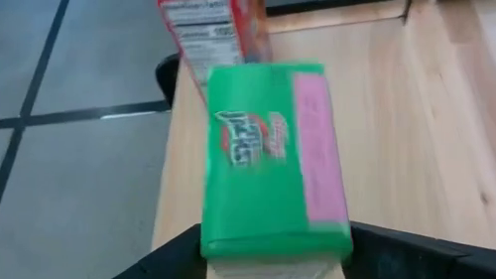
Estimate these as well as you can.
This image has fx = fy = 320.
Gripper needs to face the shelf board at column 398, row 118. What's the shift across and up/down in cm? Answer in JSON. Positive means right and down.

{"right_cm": 10, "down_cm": -2}

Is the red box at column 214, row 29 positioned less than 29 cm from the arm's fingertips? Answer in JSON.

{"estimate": true}

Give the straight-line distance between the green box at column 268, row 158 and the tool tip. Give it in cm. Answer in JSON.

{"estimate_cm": 3}

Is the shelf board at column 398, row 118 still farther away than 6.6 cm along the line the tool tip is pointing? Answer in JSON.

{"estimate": true}

